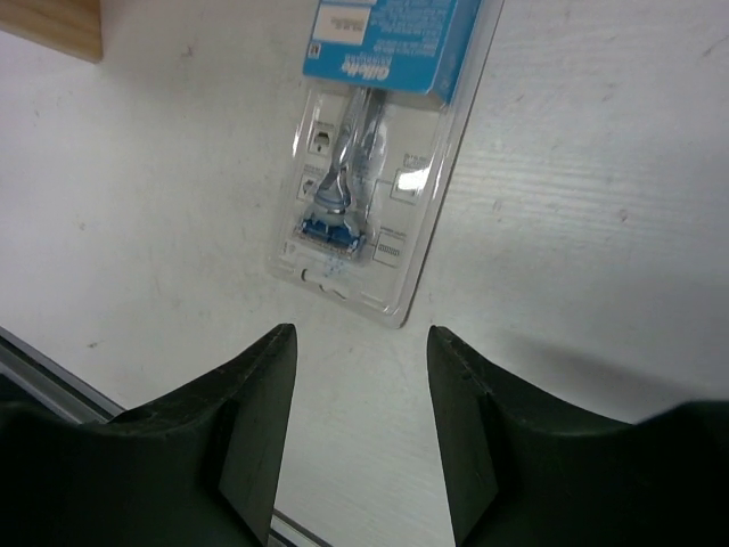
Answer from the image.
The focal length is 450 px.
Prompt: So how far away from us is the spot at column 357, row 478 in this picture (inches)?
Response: 10.2 in

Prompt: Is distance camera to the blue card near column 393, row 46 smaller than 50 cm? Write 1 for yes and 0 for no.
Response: 1

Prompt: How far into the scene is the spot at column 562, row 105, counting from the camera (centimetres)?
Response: 20.0 cm

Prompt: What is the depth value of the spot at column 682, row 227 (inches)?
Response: 7.0 in

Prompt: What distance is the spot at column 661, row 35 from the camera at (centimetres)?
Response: 18.1 cm

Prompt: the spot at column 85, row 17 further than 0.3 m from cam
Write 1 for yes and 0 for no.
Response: 1

